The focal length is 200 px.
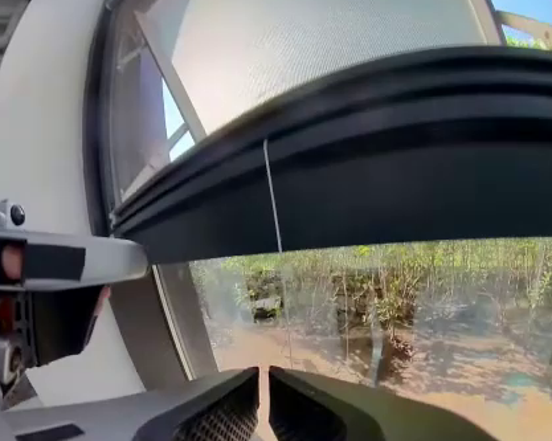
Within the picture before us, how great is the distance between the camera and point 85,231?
0.35 m

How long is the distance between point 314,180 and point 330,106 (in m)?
0.05

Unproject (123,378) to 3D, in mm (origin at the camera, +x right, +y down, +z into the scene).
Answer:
(-393, 381, 323)

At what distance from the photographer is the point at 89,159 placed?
1.195ft

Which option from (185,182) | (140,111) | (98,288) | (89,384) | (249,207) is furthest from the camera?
(140,111)

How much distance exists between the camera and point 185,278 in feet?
1.73

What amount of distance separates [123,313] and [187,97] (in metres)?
0.64

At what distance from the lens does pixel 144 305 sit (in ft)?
1.34

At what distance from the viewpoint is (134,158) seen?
431 millimetres

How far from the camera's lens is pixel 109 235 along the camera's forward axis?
1.172ft

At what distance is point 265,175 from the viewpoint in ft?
0.56

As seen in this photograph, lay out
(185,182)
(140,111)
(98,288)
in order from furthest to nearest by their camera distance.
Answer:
(140,111), (185,182), (98,288)

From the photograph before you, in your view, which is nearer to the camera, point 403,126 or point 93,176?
point 403,126

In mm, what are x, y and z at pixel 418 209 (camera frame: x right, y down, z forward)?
(95, -11, 122)

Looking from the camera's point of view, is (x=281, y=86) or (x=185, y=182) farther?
(x=281, y=86)

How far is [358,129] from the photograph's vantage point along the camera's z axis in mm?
126

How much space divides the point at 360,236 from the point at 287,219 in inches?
2.34

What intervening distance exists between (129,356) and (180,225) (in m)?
0.43

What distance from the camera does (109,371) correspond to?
0.30 metres

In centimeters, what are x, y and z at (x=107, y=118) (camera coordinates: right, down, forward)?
(-37.5, -25.9, 37.1)

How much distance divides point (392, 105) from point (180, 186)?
0.21 meters

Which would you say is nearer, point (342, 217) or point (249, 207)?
point (342, 217)

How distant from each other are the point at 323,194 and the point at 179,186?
0.531 ft
